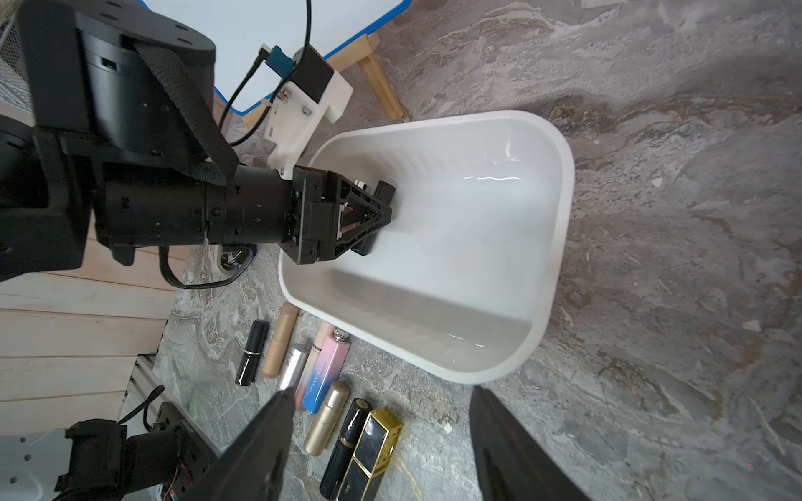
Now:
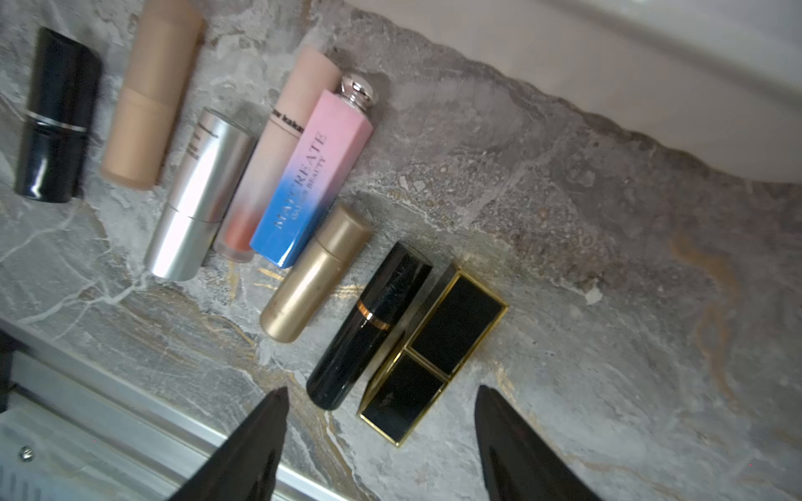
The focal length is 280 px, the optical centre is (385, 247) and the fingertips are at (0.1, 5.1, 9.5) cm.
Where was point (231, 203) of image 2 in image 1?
[299, 383]
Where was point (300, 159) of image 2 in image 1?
[319, 364]
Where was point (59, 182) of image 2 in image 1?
[248, 375]
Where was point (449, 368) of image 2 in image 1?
[370, 469]
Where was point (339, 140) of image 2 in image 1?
[330, 355]
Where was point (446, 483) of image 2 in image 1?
out of view
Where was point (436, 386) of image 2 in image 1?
[366, 480]
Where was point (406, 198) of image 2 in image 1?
[364, 375]
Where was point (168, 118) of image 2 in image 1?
[284, 347]
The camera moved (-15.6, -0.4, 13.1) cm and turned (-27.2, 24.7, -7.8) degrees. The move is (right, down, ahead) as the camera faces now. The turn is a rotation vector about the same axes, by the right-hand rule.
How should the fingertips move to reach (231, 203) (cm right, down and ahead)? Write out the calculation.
Same point in image 1: (299, 383)
Lens distortion: small
With the camera's turn undone = (299, 383) rotated by (27.2, -24.7, 7.8) degrees = (142, 231)
Disparity in x = 142 - 231 = -89 px
Pixels from centre = 142 - 385 = -243 px
Depth = (focal length * move right - pixels from centre * move ahead) / disparity = (280 * (-15.6) - (-243) * 13.1) / (-89) = (-4368 - (-3183.3)) / (-89) = -1184.7 / (-89) = 13.3 cm
Right of the camera = (x - centre x) * depth / focal length = (231 - 385) * 13.3 / 280 = -7.3 cm
Down from the camera = (y - centre y) * depth / focal length = (203 - 247) * 13.3 / 280 = -2.1 cm
From the fingertips = (right, down, depth) - fingertips = (-7.3, -2.1, 13.3) - (0.1, 5.1, 9.5) = (-7.4, -7.2, 3.8) cm
Would closing now pinch that exact spot? no
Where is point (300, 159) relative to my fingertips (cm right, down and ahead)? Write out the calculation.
Same point in image 1: (319, 364)
Lens distortion: small
With the camera's turn undone = (319, 364) rotated by (27.2, -24.7, 7.8) degrees = (168, 212)
Disparity in x = 168 - 300 = -132 px
Pixels from centre = 168 - 385 = -217 px
Depth = (focal length * move right - pixels from centre * move ahead) / disparity = (280 * (-15.6) - (-217) * 13.1) / (-132) = (-4368 - (-2842.7)) / (-132) = -1525.3 / (-132) = 11.6 cm
Right of the camera ≈ -3.5 cm
Down from the camera ≈ -3.4 cm
From the fingertips = (right, down, depth) - fingertips = (-3.5, -3.4, 11.6) - (0.1, 5.1, 9.5) = (-3.6, -8.5, 2.1) cm
Would closing now pinch that exact spot? no
